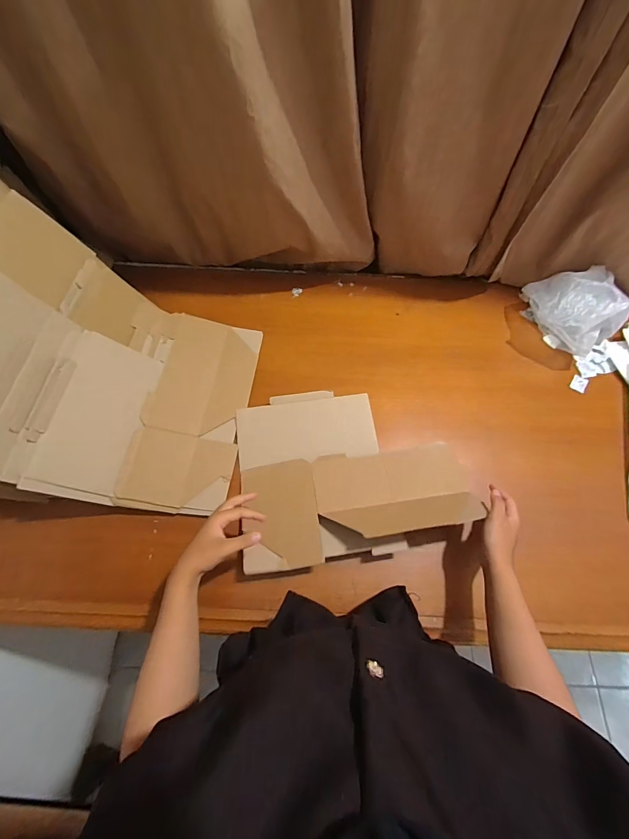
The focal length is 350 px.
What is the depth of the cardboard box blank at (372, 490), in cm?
61.1
